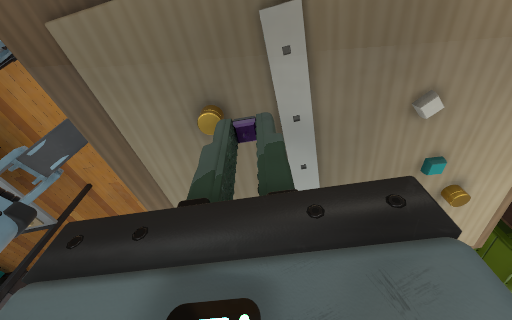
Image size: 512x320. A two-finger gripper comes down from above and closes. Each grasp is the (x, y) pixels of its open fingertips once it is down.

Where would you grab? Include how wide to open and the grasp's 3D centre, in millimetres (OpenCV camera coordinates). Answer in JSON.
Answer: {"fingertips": [[434, 202], [471, 182]], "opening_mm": 44, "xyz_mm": [242, 40, 273]}

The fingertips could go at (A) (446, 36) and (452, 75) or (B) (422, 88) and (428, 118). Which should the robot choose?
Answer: B

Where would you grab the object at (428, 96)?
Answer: [[404, 118], [448, 89]]

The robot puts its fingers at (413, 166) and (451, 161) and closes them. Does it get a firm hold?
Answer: Yes

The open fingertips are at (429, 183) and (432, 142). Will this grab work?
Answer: Yes

